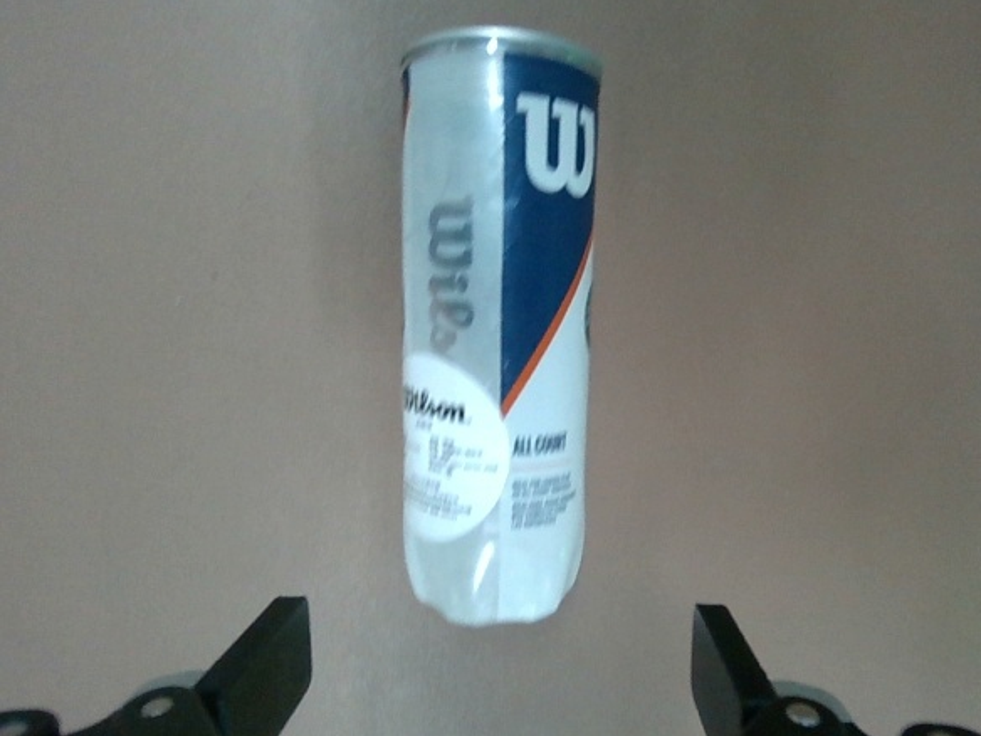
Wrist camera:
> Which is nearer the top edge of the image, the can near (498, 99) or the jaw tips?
The can near (498, 99)
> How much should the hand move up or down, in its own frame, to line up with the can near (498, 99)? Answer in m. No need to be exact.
0.15 m up
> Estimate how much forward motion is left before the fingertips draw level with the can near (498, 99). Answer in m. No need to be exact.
Approx. 0.06 m
